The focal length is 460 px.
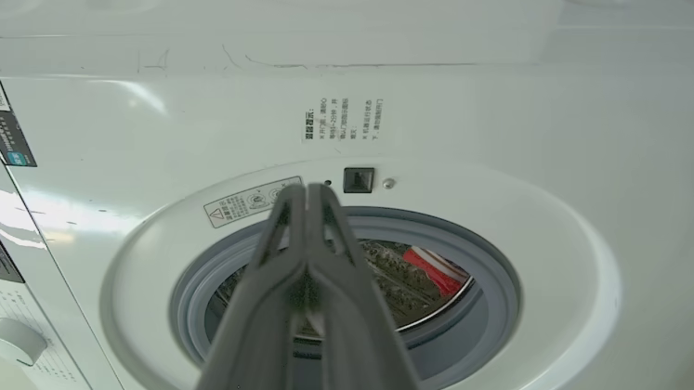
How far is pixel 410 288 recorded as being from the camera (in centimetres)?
67.9

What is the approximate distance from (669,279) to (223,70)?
0.41 meters

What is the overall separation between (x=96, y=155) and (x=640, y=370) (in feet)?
1.89

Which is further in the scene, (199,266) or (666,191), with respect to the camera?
(199,266)

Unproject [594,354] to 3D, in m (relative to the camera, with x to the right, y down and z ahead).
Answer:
(0.248, 0.161, 0.490)

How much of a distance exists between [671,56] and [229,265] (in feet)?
1.12

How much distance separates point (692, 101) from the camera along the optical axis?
29.0cm

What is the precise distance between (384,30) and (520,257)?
0.23m

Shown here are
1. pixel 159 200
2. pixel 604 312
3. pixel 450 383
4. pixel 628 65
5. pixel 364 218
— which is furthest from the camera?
pixel 450 383

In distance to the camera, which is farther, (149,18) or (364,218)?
(364,218)

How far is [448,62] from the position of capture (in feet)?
0.87

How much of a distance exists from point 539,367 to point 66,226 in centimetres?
50.5

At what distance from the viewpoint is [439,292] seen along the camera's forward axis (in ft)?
2.14

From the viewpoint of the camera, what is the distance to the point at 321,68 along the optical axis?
0.26m

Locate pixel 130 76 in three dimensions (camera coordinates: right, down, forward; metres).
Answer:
(-0.124, -0.068, 0.247)

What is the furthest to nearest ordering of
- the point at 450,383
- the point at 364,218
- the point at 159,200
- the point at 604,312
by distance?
the point at 450,383, the point at 604,312, the point at 364,218, the point at 159,200

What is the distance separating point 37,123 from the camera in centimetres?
26.1

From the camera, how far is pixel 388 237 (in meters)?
0.37

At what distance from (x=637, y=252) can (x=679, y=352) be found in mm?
202

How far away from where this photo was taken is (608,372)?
20.45 inches

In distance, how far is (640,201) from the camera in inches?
13.54

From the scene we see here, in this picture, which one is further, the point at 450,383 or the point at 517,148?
the point at 450,383

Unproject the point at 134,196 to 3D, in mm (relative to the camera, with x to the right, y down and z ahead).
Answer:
(-148, 1, 305)
